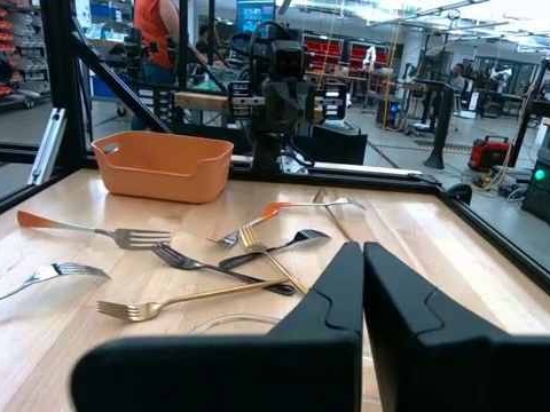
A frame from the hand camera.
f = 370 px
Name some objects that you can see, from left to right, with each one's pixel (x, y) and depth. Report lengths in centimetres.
- silver fork: [133, 239]; 46.6 cm
- gold fork: [138, 313]; 34.1 cm
- black fork: [171, 256]; 43.7 cm
- orange plastic basket: [181, 168]; 70.7 cm
- black spoon: [229, 263]; 44.1 cm
- orange handled fork: [229, 240]; 49.5 cm
- gold fork: [251, 243]; 49.6 cm
- black computer tower: [392, 112]; 539.2 cm

